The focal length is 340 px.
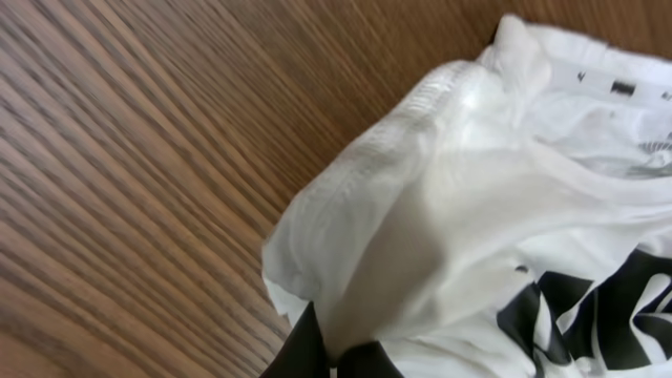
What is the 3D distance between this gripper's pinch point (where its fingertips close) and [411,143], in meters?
0.066

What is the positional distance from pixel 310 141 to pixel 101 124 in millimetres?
74

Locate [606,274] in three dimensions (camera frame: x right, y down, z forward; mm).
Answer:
(134, 42, 168)

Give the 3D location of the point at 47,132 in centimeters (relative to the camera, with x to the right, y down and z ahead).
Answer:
(-9.9, -2.0, 11.5)

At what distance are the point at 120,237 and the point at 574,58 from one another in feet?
0.650

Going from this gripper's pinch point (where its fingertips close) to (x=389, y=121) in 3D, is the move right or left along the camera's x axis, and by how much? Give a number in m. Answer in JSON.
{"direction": "right", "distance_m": 0.021}

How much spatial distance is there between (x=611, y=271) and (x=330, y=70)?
16.8cm

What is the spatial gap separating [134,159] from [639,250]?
23.7cm

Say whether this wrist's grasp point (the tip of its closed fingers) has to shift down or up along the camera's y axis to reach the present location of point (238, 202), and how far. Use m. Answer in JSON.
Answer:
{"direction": "up", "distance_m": 0.029}

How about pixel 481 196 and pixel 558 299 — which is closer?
pixel 481 196

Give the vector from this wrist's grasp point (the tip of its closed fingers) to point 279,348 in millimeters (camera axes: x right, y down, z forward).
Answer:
(-28, 45, 75)

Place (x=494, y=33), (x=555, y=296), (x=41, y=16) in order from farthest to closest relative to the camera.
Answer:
(x=555, y=296)
(x=494, y=33)
(x=41, y=16)

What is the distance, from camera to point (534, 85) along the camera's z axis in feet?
0.449

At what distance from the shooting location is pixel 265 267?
0.148 metres

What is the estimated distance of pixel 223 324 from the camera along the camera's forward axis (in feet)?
0.518

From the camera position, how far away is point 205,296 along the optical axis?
0.150m

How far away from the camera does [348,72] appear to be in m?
0.130

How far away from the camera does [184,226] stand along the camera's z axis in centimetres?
13.7

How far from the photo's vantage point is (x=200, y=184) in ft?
0.435

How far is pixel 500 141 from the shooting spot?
13.9cm

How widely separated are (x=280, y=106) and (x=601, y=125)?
0.139m

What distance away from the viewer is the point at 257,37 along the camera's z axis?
0.389ft

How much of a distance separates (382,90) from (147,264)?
11.9 cm

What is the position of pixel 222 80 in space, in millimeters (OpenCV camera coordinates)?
(-41, -39, 121)

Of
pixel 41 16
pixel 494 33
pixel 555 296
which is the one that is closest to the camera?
pixel 41 16

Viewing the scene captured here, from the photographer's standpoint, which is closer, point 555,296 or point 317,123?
point 317,123
